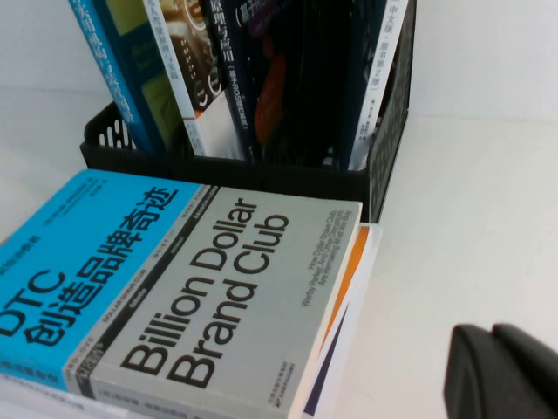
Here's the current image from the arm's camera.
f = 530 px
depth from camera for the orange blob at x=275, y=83 52.2 cm
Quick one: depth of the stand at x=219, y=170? 40.1 cm
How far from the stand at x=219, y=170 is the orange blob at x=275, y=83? 16.1 cm
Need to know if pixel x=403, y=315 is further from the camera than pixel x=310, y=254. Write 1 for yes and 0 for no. 1
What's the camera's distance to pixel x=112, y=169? 44.1 cm
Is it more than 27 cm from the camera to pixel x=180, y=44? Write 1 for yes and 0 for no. 1
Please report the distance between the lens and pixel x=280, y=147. 44.4 cm
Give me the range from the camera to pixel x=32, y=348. 29.8 cm
